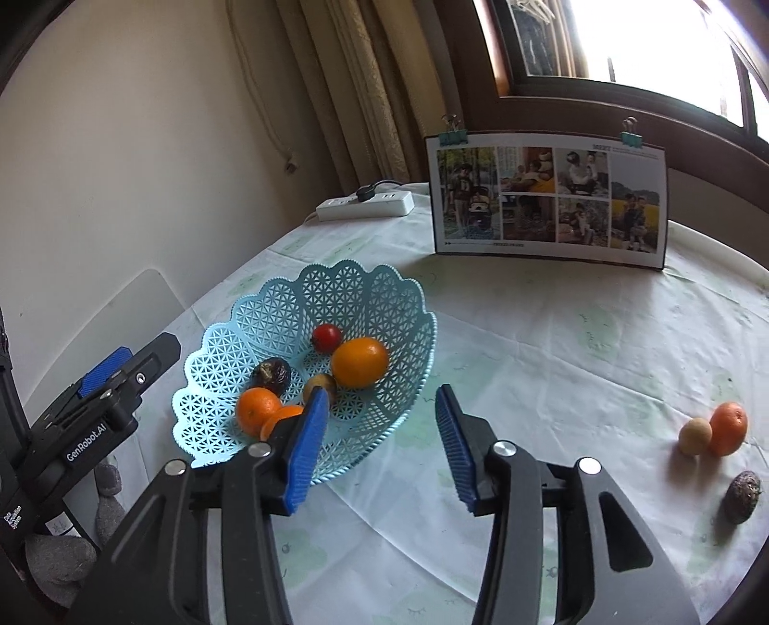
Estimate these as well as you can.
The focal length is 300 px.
How broad is the red tomato located at (327,337), in cm? Reply in plain English. I'd say 2.7 cm.
Please estimate how far the basket located at (380,305) lies from the dark brown fruit located at (270,374). Report lengths in cm. Reply in plain English. Approximately 10.9 cm.
